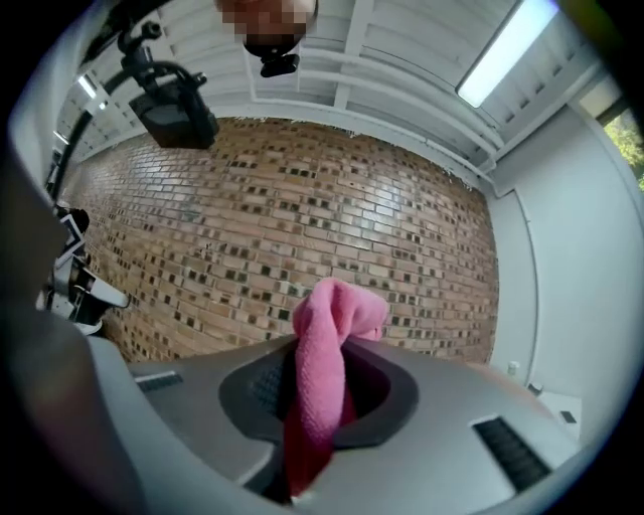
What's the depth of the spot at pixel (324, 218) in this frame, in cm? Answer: 79.6
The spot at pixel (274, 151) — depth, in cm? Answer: 86.9
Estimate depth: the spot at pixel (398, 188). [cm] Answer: 91.0
